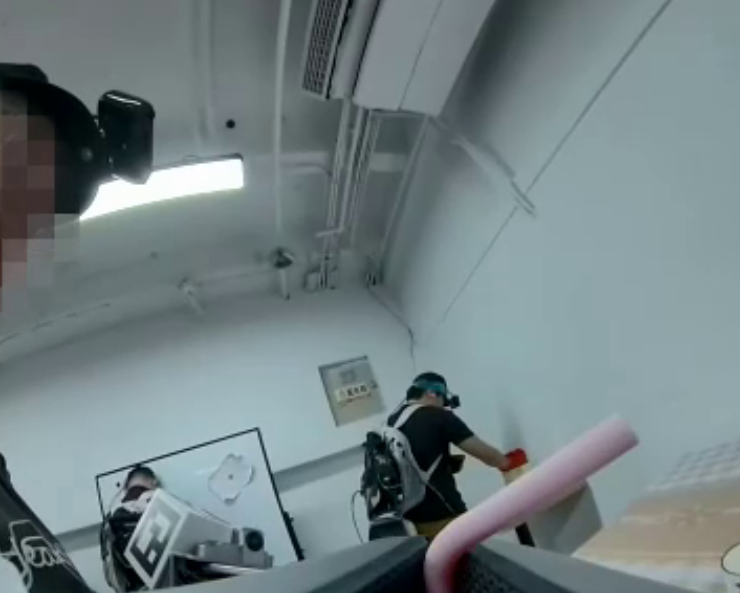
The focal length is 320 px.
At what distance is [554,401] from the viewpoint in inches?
55.65

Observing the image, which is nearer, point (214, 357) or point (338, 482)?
point (338, 482)

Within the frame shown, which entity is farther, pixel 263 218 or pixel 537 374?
pixel 263 218

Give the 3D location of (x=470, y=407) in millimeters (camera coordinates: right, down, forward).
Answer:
(759, 835, 2224)

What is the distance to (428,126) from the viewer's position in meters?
2.189

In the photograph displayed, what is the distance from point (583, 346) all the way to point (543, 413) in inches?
19.66

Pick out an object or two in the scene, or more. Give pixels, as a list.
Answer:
- pink straw [535, 487]

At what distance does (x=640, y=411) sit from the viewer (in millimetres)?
935

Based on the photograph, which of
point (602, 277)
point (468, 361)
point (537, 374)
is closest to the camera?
point (602, 277)

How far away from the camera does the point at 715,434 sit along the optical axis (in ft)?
2.012

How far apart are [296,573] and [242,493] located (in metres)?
2.168

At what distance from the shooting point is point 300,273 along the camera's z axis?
3.128 meters

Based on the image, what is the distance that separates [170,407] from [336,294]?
1827mm

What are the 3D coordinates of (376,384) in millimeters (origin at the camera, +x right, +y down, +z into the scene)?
(42, 789, 2815)

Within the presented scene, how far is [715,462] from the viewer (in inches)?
19.11

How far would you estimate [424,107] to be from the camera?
1.811 m

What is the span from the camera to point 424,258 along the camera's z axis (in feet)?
8.670

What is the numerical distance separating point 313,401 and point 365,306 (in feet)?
3.603
